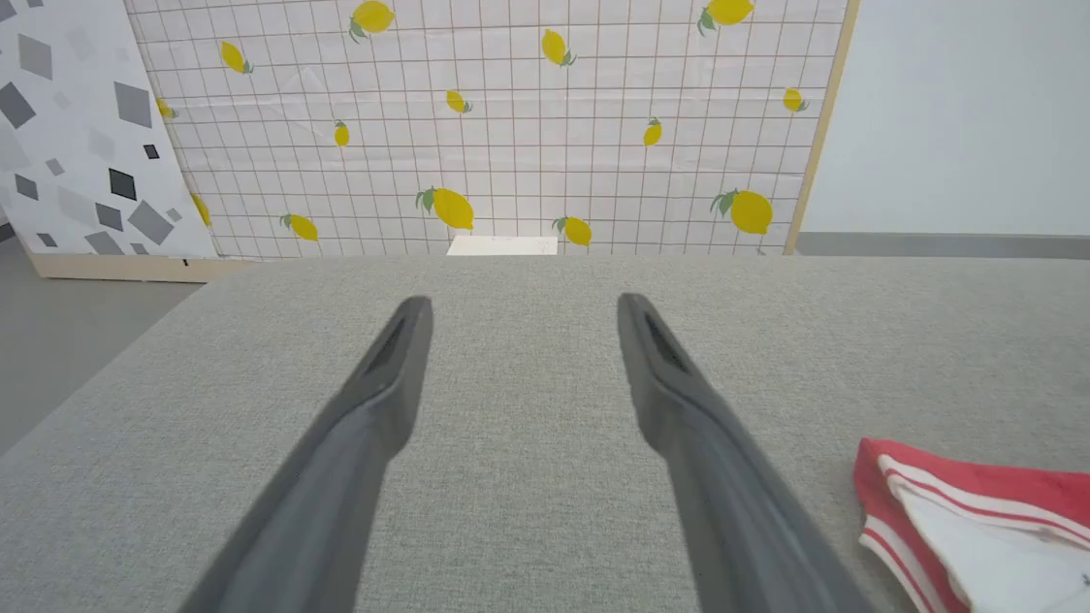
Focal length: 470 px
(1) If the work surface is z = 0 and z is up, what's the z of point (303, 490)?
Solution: Its height is 16.0 cm.
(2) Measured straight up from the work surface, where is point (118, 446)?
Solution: Its height is 0.0 cm.
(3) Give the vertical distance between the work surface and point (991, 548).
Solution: It's 1.7 cm up.
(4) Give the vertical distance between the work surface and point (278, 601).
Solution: It's 15.7 cm up.
